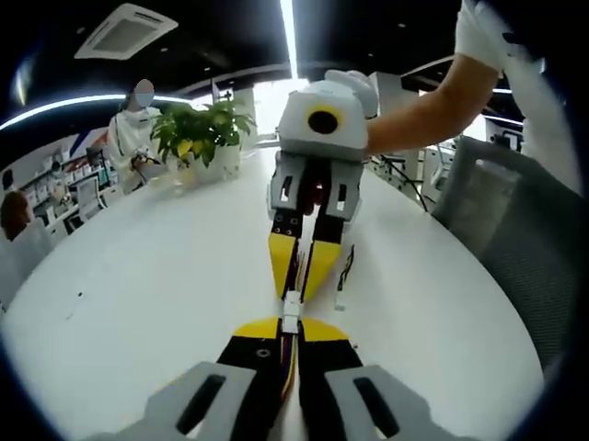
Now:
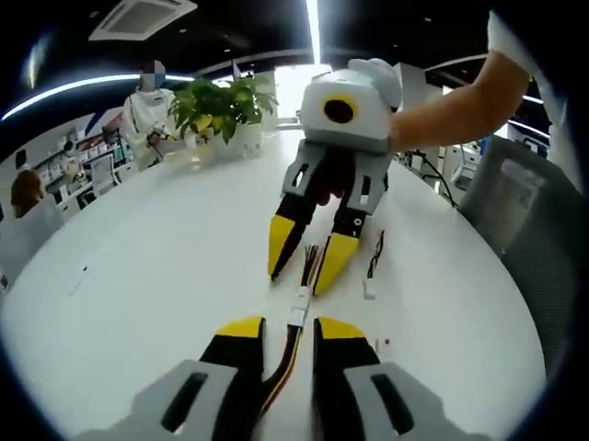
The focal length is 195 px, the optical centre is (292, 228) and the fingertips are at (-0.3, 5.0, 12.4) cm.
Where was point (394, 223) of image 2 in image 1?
[369, 231]
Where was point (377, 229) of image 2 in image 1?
[349, 242]
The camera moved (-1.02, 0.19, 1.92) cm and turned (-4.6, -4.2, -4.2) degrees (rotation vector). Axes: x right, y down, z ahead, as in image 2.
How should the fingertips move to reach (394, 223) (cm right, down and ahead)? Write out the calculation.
Match in image 1: (369, 231)
Lens distortion: too large to triangulate
Depth by eye ≈ 22.6 cm
Right of the camera ≈ 13.1 cm
Down from the camera ≈ -0.6 cm
From the fingertips = (right, down, depth) − fingertips = (13.1, -0.6, 22.6) − (-0.3, 5.0, 12.4) = (13.4, -5.6, 10.2) cm
Would the fingertips close on that exact spot? no
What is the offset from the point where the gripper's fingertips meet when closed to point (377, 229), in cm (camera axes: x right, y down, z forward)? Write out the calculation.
Match in image 1: (349, 242)
Lens distortion: too large to triangulate
Depth by eye ≈ 21.8 cm
Right of the camera ≈ 10.2 cm
Down from the camera ≈ 0.1 cm
From the fingertips = (right, down, depth) − fingertips = (10.2, 0.1, 21.8) − (-0.3, 5.0, 12.4) = (10.5, -4.9, 9.4) cm
Would the fingertips close on that exact spot? no
